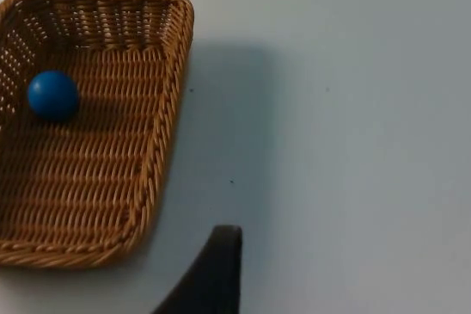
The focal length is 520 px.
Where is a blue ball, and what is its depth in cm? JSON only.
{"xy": [53, 98], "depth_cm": 46.6}
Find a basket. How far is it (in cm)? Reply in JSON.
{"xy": [75, 187], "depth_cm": 45.1}
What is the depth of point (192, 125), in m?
0.507
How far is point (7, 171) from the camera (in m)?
0.462
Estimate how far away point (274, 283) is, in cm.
40.2
